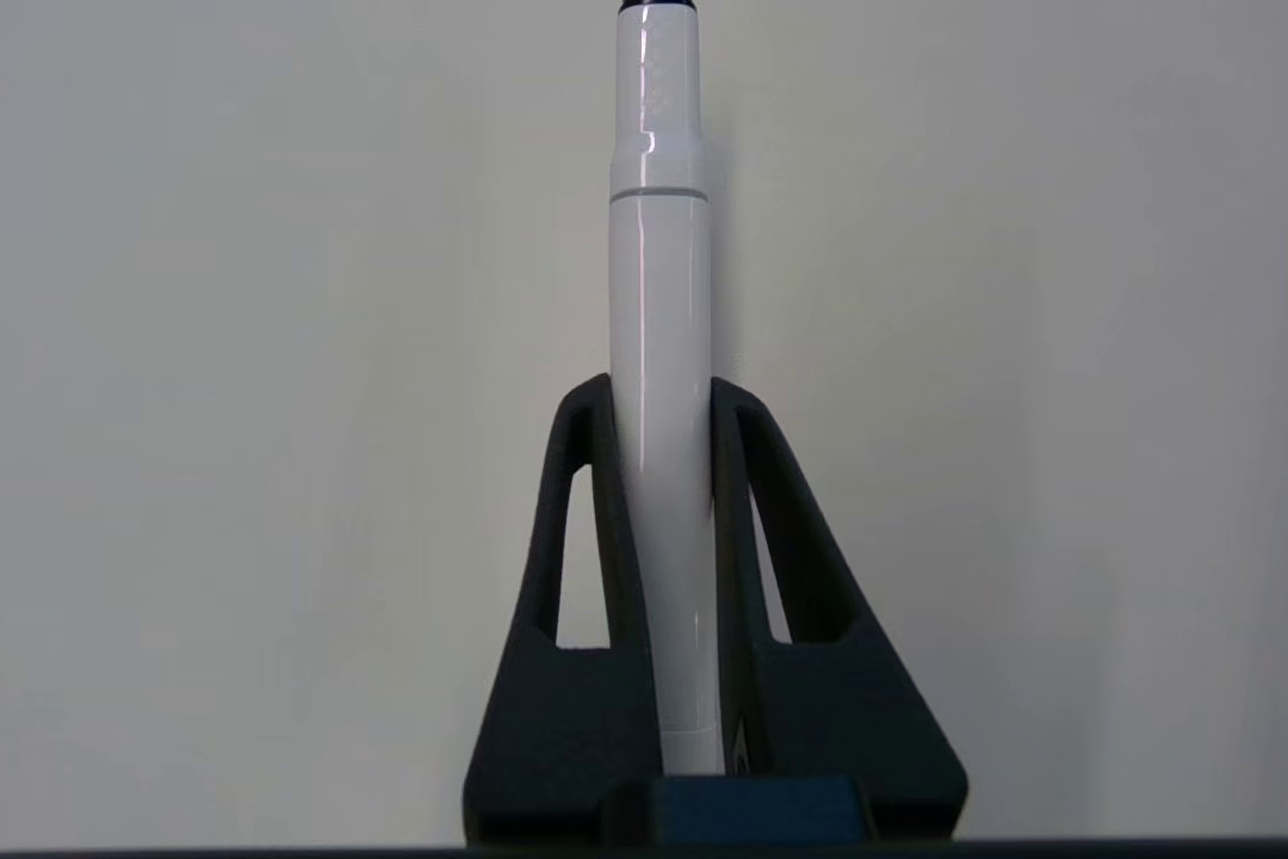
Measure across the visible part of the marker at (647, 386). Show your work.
Real span ≈ 1.5 cm
Opposite edges: (613, 387), (709, 385)
Span in the image = √((709 - 613)² + (387 - 385)²) = 96 px
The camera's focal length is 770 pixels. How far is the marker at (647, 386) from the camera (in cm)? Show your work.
Depth = focal length × real span / span in the image = 770 × 1.5 / 96 = 12.0 cm
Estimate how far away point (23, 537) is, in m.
0.187
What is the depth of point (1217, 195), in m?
0.153
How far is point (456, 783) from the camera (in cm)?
16.3
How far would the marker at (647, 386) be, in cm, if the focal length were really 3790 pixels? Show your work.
Depth = focal length × real span / span in the image = 3790 × 1.5 / 96 = 59.2 cm
